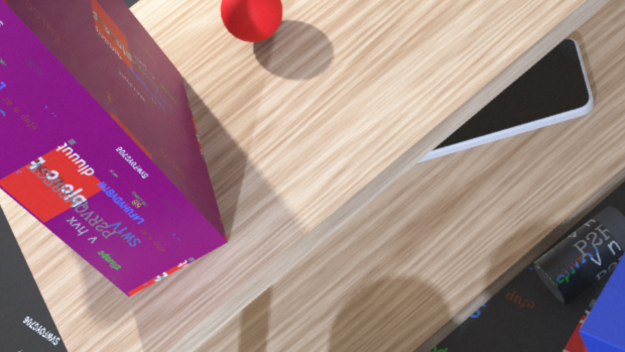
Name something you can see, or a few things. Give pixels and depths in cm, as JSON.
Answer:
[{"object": "battery", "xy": [587, 254], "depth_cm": 53.1}, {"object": "ball", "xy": [251, 10], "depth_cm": 54.8}]

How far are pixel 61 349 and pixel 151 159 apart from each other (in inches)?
13.85

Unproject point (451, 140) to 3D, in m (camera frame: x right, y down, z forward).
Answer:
(0.103, -0.026, 0.648)

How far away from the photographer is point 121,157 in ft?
1.39

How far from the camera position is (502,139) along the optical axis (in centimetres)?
63.8

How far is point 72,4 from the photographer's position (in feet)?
1.45

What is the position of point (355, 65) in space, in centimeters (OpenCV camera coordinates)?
(2.6, -6.6, 52.4)

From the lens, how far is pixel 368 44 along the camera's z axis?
0.53 m

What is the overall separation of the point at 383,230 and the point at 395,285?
0.05m

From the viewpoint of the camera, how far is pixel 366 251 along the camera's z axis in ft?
2.07

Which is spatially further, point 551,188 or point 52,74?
point 551,188

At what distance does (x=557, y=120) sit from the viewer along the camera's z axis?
0.62 m

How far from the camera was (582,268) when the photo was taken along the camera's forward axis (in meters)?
0.53

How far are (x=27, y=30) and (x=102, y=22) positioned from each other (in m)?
0.11

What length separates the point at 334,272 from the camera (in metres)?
0.63

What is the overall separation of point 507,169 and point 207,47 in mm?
226
